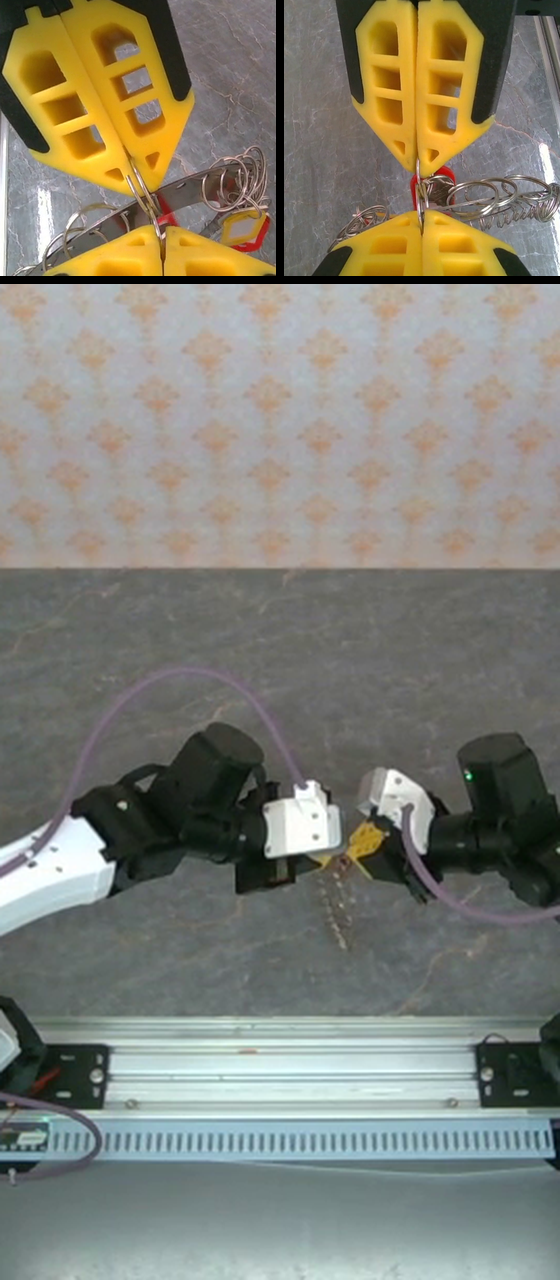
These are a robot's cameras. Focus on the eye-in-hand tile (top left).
what depth is point (168, 131) at
(A) 6 cm (B) 10 cm
-> B
Which is closest to the camera between point (215, 80) and point (83, 14)?
(A) point (83, 14) (B) point (215, 80)
-> A
Work out how far point (246, 18) is from the camera's viewpoint.
(A) 25 cm (B) 39 cm
-> B
